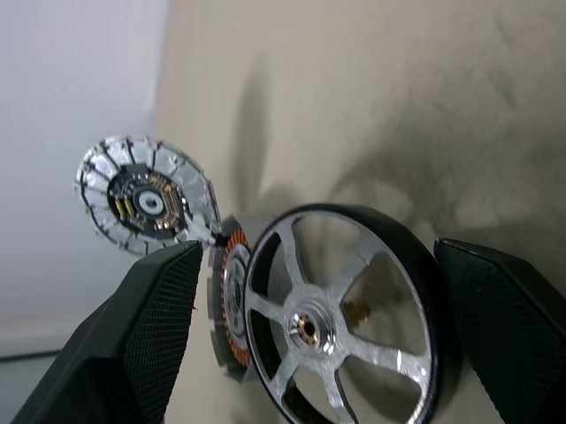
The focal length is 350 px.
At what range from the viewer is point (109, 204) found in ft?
0.739

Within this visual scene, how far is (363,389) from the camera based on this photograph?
0.127 metres

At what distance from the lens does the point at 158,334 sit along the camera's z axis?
0.071 metres

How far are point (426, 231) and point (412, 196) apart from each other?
1.3 cm

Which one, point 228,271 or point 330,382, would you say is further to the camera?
point 228,271

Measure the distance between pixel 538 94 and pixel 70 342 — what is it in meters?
0.113

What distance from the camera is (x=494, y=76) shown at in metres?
0.090

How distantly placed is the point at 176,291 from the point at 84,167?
6.51 inches

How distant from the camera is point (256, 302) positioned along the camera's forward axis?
0.141 m

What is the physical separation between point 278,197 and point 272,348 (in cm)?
9.4

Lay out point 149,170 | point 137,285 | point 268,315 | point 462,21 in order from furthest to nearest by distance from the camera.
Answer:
1. point 149,170
2. point 268,315
3. point 462,21
4. point 137,285

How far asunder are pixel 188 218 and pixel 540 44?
196 mm

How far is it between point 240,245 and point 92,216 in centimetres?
10.7

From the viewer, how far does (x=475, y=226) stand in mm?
96

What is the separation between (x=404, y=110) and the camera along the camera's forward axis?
0.118m

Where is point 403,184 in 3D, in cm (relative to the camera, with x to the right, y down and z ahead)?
(4.2, -1.0, 11.8)

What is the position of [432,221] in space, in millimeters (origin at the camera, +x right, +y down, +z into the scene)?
(48, 2, 108)

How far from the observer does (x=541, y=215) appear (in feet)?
0.269

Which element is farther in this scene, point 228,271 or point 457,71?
point 228,271

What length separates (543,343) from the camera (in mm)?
61

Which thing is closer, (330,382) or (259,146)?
(330,382)

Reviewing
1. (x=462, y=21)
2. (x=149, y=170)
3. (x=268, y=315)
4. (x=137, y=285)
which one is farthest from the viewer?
(x=149, y=170)

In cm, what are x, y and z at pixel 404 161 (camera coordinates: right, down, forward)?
(4.2, -1.8, 11.8)
